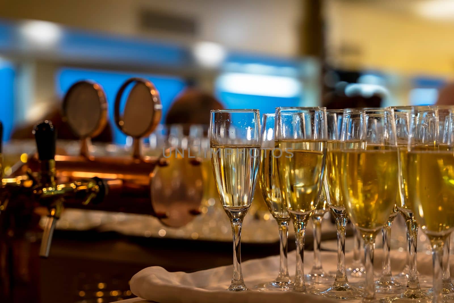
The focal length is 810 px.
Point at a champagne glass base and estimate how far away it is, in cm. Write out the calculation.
Position in the image: (339, 292)
Endpoints: (310, 291), (362, 293)
Size in the image = √((362 − 310)² + (293 − 291)²) = 52 px
Real size ≈ 5.8 cm
Distance = focal length × real size ÷ size in the image = 810 × 5.8 ÷ 52 = 90.3 cm
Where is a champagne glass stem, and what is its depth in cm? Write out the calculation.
Position in the image: (299, 255)
Endpoints: (299, 221), (300, 291)
Size in the image = √((300 − 299)² + (291 − 221)²) = 70 px
Real size ≈ 8.0 cm
Distance = focal length × real size ÷ size in the image = 810 × 8.0 ÷ 70 = 92.6 cm
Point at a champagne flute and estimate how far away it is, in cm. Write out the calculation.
Position in the image: (337, 208)
Endpoints: (332, 110), (341, 298)
Size in the image = √((341 − 332)² + (298 − 110)²) = 188 px
Real size ≈ 22.0 cm
Distance = focal length × real size ÷ size in the image = 810 × 22.0 ÷ 188 = 94.8 cm
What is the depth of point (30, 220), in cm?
120.9
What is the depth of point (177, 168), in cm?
123.1
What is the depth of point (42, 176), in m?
1.080
